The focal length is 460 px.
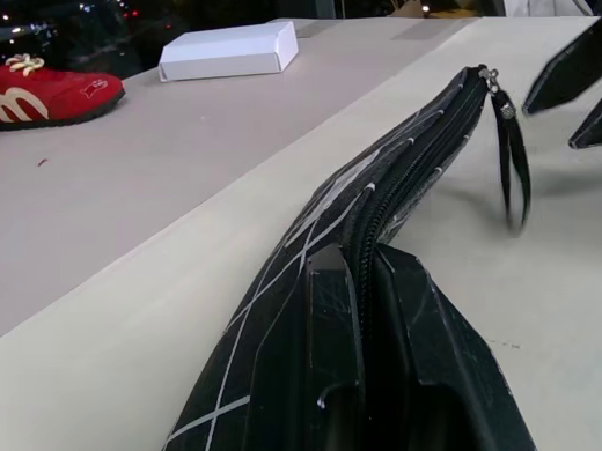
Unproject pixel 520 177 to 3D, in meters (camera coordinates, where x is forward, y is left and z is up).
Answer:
(0.237, -0.116, 0.025)

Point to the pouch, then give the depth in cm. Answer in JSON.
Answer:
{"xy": [413, 170], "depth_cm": 12.4}

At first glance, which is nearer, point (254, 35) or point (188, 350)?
point (188, 350)

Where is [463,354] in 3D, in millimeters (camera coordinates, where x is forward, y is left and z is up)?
(63, -23, -18)

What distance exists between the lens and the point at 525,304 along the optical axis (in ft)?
0.636

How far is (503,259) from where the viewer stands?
0.219m

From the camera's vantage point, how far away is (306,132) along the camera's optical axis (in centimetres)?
39.5

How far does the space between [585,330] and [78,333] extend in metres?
0.232

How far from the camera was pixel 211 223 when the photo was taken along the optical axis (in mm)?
295

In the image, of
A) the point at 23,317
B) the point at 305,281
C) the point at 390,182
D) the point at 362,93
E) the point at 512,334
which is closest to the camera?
the point at 305,281

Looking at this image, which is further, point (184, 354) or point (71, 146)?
point (71, 146)

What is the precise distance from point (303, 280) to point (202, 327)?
15.6 cm

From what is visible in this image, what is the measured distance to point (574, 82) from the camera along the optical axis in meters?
0.239

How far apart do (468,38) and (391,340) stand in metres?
0.587

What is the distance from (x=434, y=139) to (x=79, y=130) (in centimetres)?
46.8

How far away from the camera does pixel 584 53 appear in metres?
0.235

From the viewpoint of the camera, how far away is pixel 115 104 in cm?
54.3

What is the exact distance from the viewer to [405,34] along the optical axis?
62.7cm
